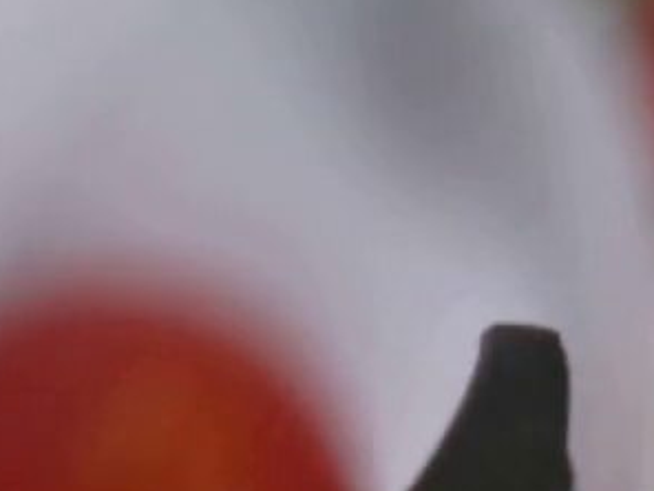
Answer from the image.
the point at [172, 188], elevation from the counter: 0 inches.
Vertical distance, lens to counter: 9 inches.
